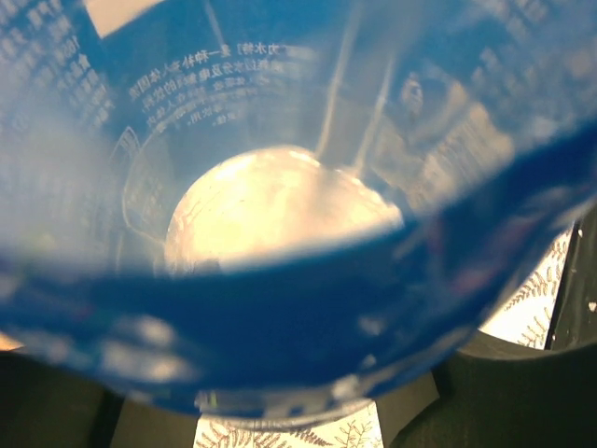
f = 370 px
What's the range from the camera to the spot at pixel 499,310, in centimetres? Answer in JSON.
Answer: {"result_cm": 24.9}
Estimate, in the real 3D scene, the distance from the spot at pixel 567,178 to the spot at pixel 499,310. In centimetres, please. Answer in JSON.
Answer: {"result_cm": 21.0}
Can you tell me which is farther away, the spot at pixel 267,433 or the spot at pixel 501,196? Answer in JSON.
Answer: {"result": "spot at pixel 501,196"}
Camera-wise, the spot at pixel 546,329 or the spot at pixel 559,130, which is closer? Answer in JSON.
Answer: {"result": "spot at pixel 546,329"}
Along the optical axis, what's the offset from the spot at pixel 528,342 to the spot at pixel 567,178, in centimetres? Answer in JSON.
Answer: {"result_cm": 11.8}
